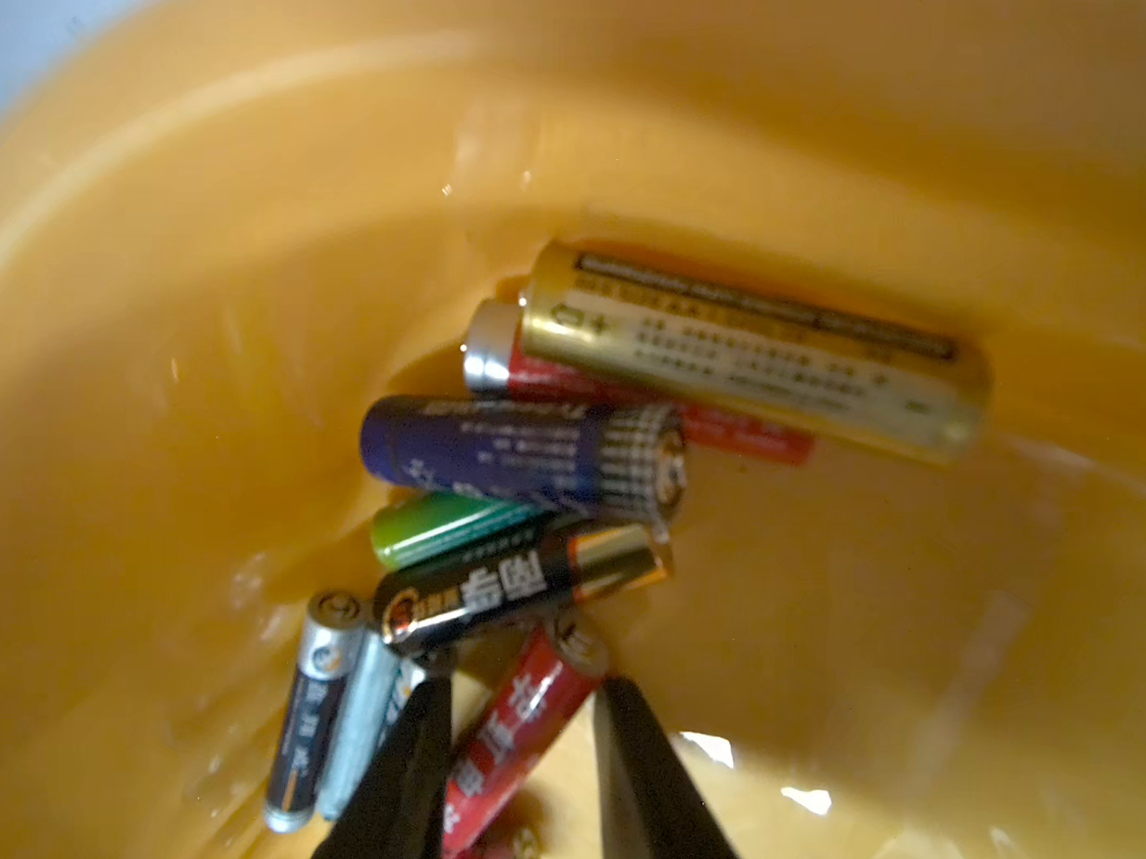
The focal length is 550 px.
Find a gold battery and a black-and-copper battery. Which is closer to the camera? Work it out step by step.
Gold battery: pixel (875, 383), depth: about 6.6 cm
Black-and-copper battery: pixel (333, 619), depth: about 9.7 cm
Comparison: 6.6 < 9.7
Closer: gold battery
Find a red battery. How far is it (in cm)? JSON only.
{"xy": [561, 667], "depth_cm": 9.0}
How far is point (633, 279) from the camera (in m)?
0.072
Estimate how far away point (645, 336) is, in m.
0.071
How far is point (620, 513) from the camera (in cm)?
7.5
